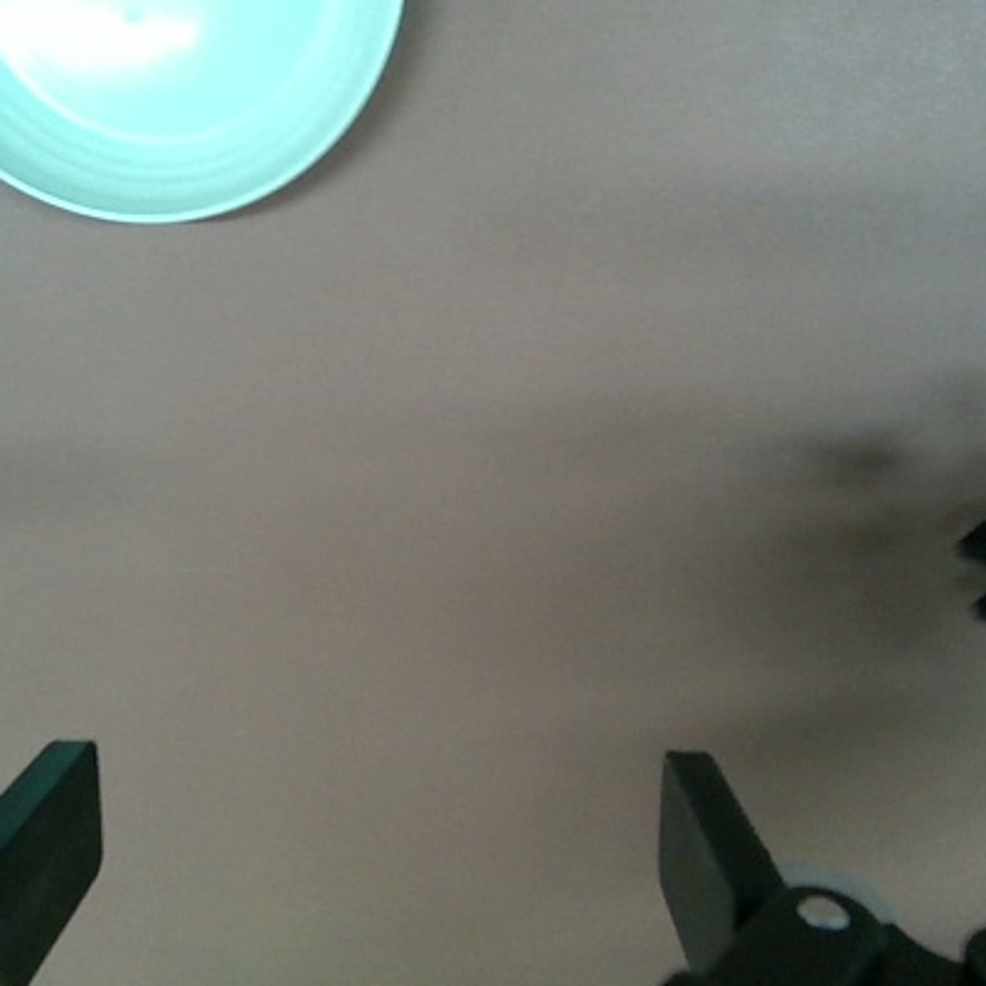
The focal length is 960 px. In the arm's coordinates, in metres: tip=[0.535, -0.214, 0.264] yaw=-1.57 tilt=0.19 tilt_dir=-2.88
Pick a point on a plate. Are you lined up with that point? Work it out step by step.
Plate: at (146, 25)
Going straight down, the gripper lands at: (386, 418)
Gap right in the image ≈ -0.087 m
Gap up in the image ≈ 0.162 m
Image right, in the arm's axes = (cos(yaw), sin(yaw)) = (cos(-1.57), sin(-1.57)) = (0.001, -1.000)
Image up, in the arm's axes = (-sin(yaw), cos(yaw)) = (1.000, 0.001)
Move = gap right × image right + gap up × image up = -0.087 × (0.001, -1.000) + 0.162 × (1.000, 0.001) = (0.162, 0.087) m
Target = tip + move = (0.535, -0.214) + (0.162, 0.087) = (0.697, -0.127) m
Distance to move = √(0.162² + 0.087²) = 0.184 m
Lined up (within 0.02 m)? 0.184 ≥ 0.02, so no
